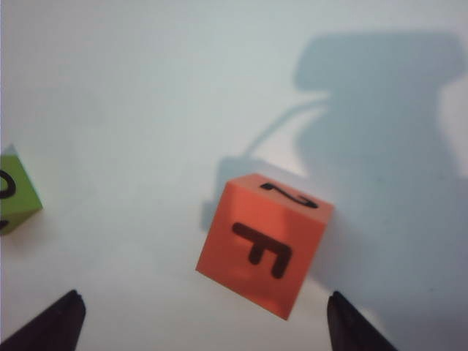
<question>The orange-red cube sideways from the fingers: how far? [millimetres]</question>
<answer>20 mm to the right</answer>
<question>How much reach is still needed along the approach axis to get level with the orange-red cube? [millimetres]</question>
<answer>53 mm</answer>
